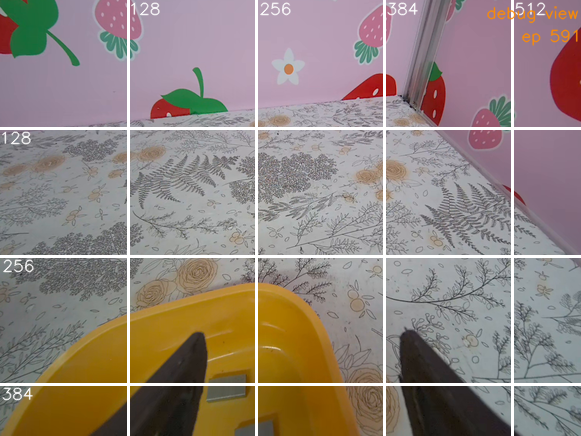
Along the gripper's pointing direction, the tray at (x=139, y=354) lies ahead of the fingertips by 50 mm.
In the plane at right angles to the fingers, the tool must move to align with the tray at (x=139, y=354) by 108 mm left and 77 mm down.
